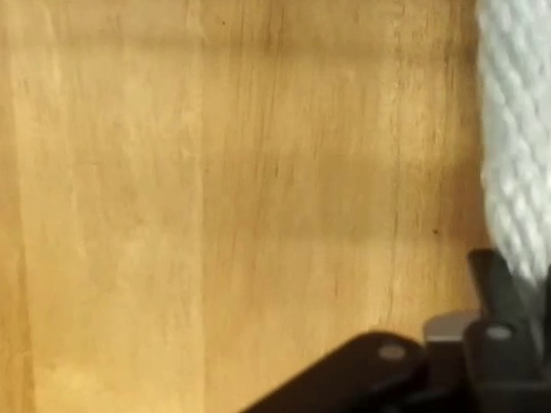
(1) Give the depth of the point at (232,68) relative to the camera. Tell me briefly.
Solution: That's 32.4 cm.
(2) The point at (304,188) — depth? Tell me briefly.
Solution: That's 33.6 cm.
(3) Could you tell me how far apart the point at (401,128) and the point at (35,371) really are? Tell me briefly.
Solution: Roughly 20.1 cm.
